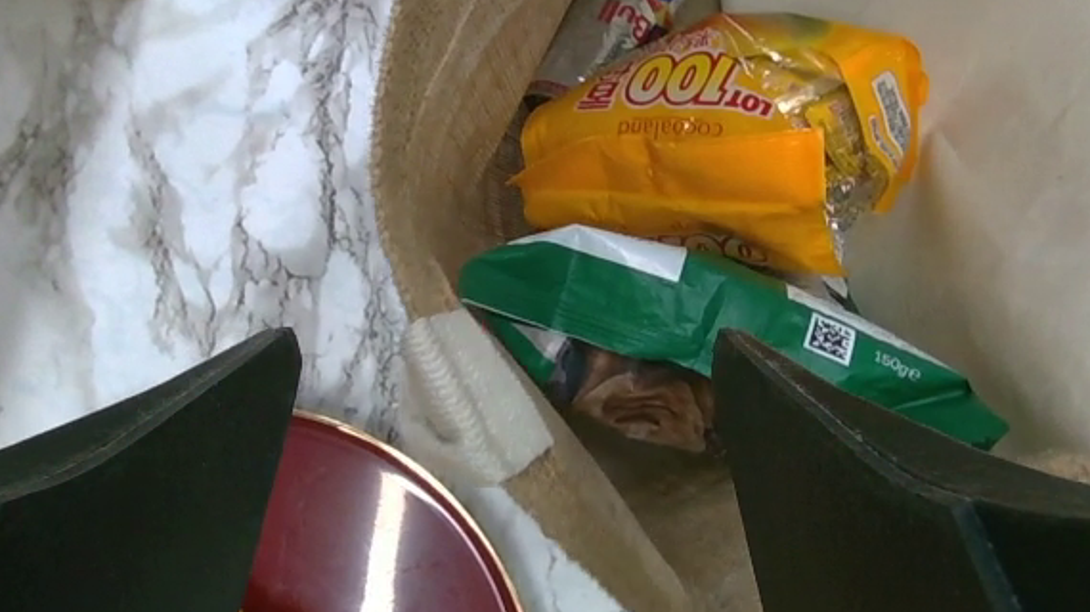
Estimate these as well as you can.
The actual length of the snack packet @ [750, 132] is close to 171 mm.
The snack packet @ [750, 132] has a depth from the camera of 273 mm.
